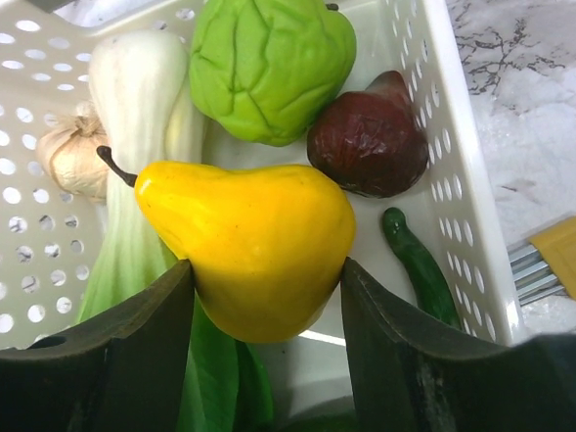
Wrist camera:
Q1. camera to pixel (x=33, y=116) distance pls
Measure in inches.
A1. Depth: 8.1 inches.

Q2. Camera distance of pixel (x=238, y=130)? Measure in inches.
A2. 6.0 inches.

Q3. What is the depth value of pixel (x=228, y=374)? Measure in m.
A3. About 0.164 metres.

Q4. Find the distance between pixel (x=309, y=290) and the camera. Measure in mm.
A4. I'd estimate 131 millimetres.

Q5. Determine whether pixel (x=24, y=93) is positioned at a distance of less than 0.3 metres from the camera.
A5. yes

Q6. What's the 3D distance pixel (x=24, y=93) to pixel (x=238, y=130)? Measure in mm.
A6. Straight line: 134 millimetres.

